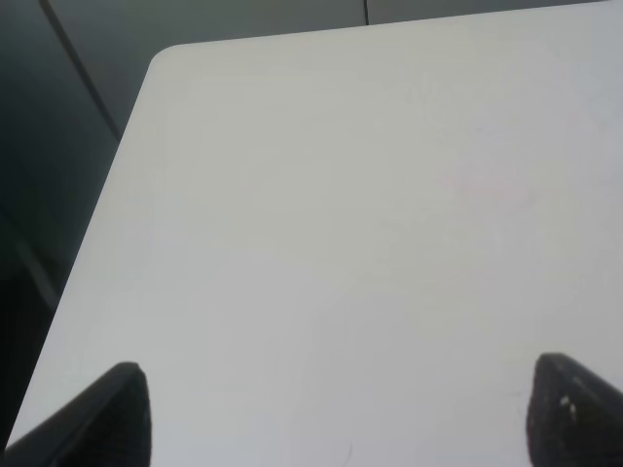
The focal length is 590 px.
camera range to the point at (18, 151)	94.4 cm
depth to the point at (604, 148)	46.9 cm
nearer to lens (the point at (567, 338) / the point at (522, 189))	the point at (567, 338)
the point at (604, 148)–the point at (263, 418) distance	33.3 cm
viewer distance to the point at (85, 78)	82.8 cm
